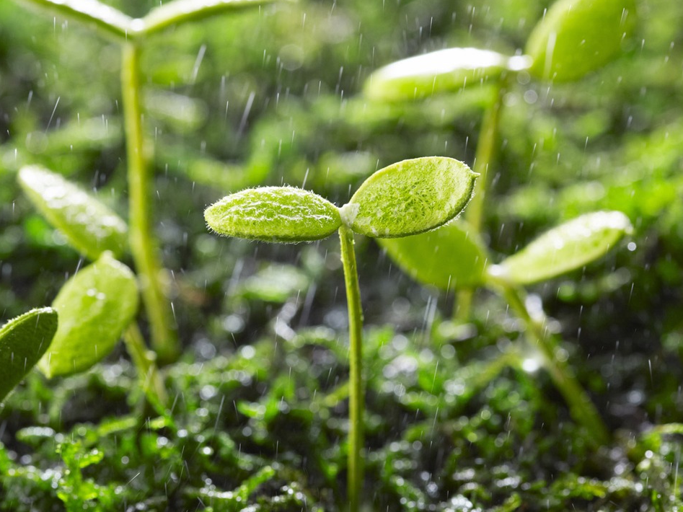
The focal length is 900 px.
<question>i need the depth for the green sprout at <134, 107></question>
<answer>Looks like 13.7 cm.</answer>
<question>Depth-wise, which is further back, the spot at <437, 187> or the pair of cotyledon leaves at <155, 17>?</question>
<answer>My answer is the pair of cotyledon leaves at <155, 17>.</answer>
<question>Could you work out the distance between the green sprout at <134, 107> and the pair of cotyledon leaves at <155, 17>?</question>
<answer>Roughly 1.4 cm in a straight line.</answer>
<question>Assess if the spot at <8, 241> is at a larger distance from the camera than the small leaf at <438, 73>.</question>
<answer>yes</answer>
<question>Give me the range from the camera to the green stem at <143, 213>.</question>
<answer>It's about 14.1 cm away.</answer>
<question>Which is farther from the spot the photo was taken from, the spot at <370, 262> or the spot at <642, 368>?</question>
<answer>The spot at <370, 262> is further away.</answer>
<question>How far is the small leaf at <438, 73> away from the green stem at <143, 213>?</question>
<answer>Around 4.9 cm.</answer>
